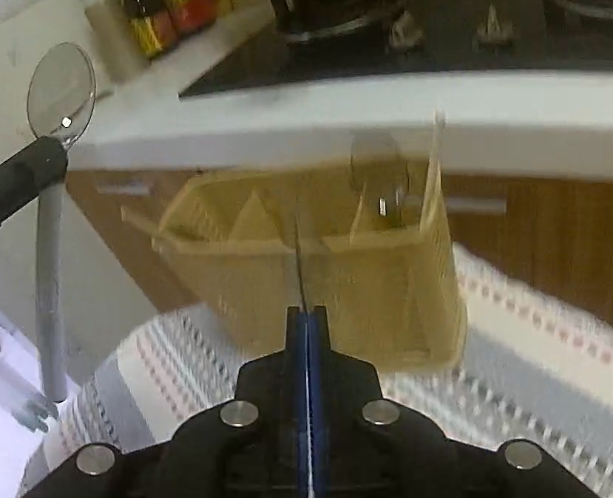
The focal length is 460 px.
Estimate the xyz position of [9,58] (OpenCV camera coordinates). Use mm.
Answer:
(-542, -335, 647)

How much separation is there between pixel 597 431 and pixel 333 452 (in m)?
0.257

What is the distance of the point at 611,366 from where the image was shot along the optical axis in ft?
0.848

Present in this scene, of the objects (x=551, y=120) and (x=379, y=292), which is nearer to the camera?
(x=379, y=292)

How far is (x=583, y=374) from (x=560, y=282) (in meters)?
0.194

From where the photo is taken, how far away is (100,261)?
89.3 centimetres

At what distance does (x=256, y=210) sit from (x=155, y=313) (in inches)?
31.62

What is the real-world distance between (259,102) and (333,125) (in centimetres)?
13.1

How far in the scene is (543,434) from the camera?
252 millimetres

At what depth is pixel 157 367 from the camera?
41.7 centimetres

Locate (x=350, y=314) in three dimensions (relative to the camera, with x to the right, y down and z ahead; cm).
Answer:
(2.8, 4.2, 28.8)

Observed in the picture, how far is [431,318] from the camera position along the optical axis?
0.273 meters

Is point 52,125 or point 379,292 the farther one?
point 379,292

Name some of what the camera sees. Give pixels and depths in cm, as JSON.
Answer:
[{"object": "beige utensil caddy", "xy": [345, 281], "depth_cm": 26.1}, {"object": "countertop", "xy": [604, 148], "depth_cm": 29.2}, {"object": "black hob", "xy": [493, 44], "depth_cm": 40.7}, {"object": "patterned cloth", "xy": [567, 391], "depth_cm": 26.3}, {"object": "thin metal utensil", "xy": [299, 262], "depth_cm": 25.2}]

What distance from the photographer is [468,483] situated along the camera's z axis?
69mm

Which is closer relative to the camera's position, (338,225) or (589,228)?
(338,225)

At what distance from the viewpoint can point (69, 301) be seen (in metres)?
0.840

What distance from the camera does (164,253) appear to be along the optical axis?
0.985 ft
